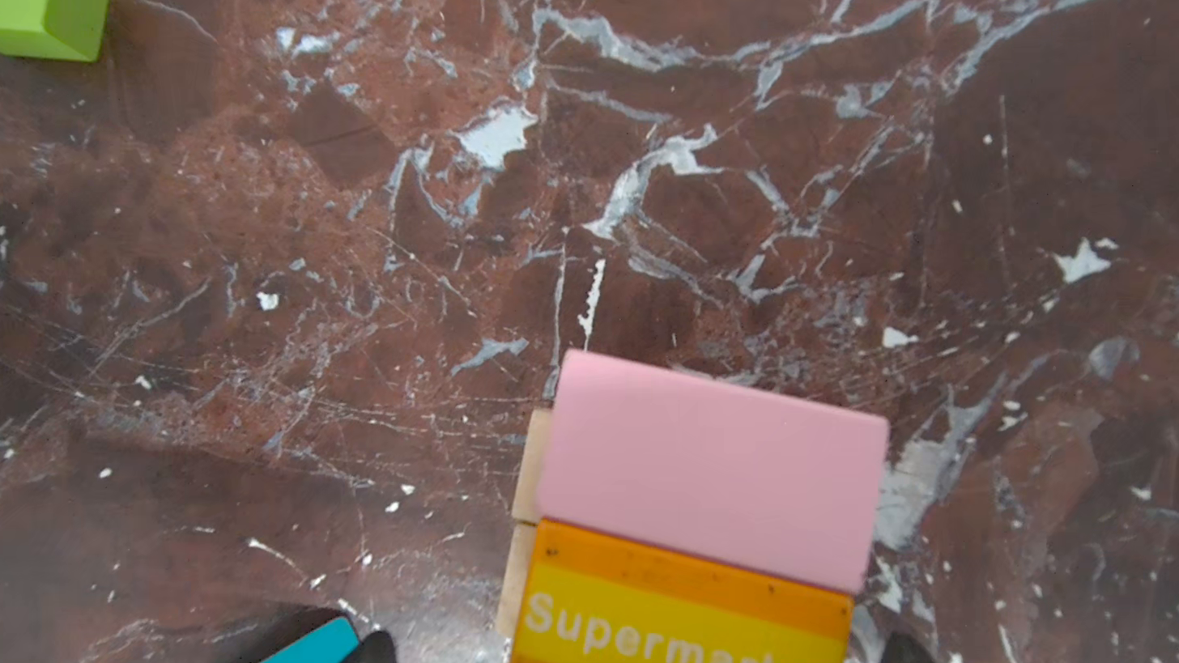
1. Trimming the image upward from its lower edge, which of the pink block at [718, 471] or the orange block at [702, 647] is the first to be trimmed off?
The orange block.
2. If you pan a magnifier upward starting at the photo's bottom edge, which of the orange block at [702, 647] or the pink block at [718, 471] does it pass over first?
The orange block.
